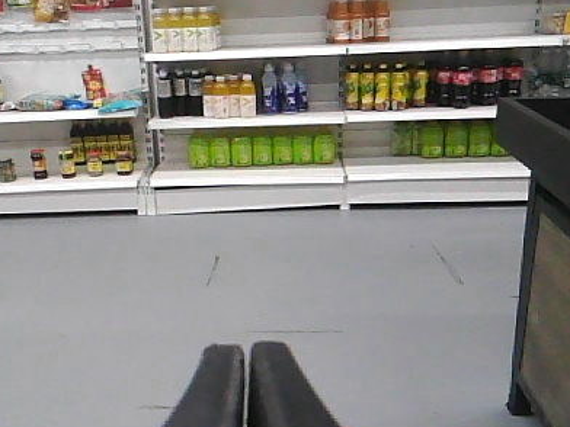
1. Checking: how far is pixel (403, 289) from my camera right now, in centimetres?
240.1 centimetres
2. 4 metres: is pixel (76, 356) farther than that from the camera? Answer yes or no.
no
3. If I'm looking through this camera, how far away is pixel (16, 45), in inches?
130.5 inches
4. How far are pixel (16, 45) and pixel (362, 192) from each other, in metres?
1.743 metres
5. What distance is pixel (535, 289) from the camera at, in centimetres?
156.3 centimetres
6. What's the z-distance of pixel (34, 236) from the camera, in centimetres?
295.7 centimetres
